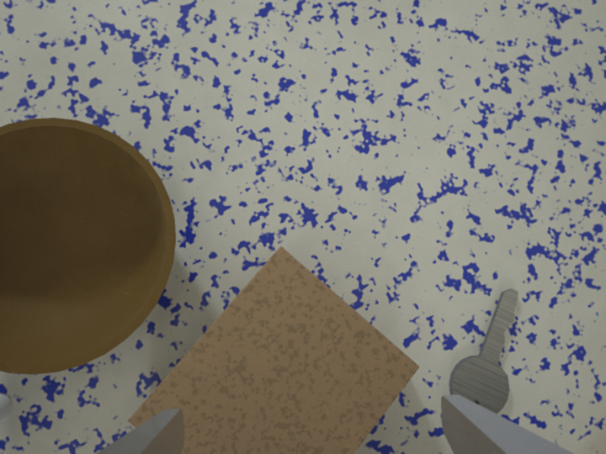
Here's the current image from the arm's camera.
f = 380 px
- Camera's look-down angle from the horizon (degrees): 82
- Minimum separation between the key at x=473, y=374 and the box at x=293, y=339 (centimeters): 2.4
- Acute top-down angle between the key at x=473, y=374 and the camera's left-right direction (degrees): 75
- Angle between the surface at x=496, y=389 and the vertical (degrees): 90
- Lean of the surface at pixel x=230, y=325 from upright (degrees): 90
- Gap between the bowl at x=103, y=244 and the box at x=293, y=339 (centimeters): 1.9
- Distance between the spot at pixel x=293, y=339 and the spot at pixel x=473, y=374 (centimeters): 8.4
